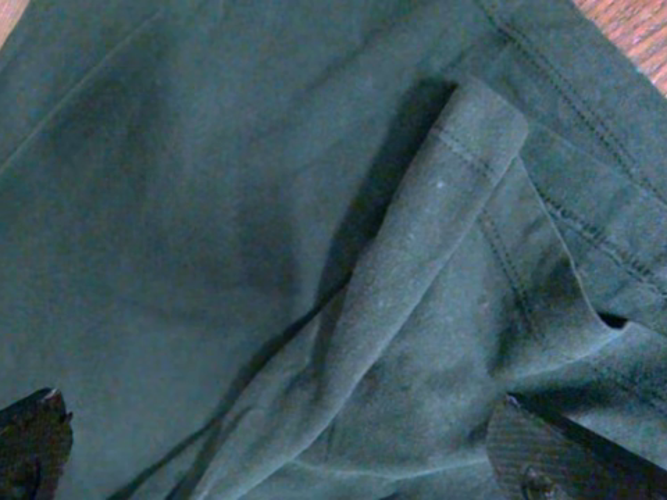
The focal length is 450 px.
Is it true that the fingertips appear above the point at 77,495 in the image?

yes

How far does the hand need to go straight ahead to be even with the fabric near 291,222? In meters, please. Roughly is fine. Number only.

0.13

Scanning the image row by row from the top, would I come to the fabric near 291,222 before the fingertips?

yes

